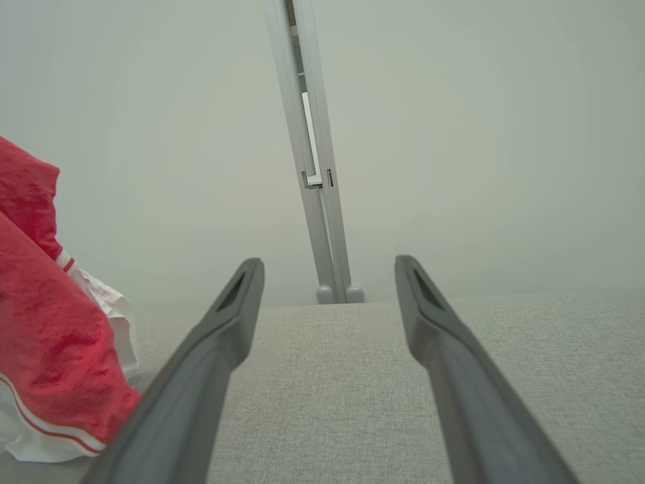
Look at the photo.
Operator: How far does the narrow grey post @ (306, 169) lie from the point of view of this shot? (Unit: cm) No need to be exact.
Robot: 67 cm
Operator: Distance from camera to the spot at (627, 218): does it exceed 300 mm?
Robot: yes
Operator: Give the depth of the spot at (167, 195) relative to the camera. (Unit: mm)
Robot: 744 mm
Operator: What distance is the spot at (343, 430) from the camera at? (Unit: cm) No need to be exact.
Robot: 25 cm
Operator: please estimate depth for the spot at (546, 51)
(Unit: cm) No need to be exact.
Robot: 52 cm
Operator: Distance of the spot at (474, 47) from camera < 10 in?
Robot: no
